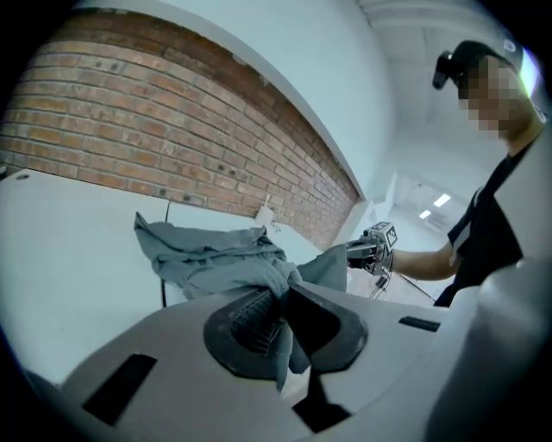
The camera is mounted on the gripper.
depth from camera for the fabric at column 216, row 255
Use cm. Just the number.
32

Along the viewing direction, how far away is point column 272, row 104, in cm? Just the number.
52

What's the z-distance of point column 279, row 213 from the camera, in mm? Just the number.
923

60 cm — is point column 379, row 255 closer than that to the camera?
Yes

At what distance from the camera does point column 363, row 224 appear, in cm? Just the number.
192

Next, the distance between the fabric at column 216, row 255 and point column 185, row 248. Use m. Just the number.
0.08

